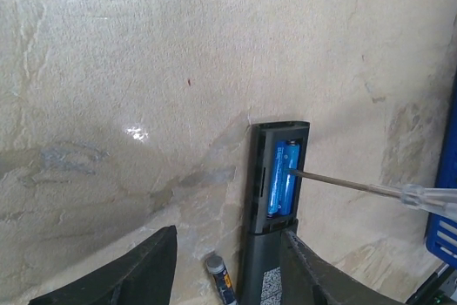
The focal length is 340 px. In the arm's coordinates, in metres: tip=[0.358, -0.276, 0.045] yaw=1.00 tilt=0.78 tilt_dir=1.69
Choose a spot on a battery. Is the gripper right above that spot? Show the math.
Battery: pixel (216, 267)
Going straight down, the gripper lands at: (190, 209)
Offset right in the picture ≈ 0.010 m
Offset up in the picture ≈ -0.036 m
Picture right, in the arm's axes = (cos(yaw), sin(yaw)) = (cos(1.00), sin(1.00)) = (0.540, 0.841)
Picture up, in the arm's axes = (-sin(yaw), cos(yaw)) = (-0.841, 0.540)
Move = offset right * picture right + offset up * picture up = 0.010 * (0.540, 0.841) + (-0.036) * (-0.841, 0.540) = (0.036, -0.011) m
Goal = tip + move = (0.358, -0.276) + (0.036, -0.011) = (0.394, -0.287) m
Distance to move = sqrt(0.036^2 + (-0.011)^2) = 0.038 m
Lined up (within 0.02 m)? 0.038 >= 0.02, so no
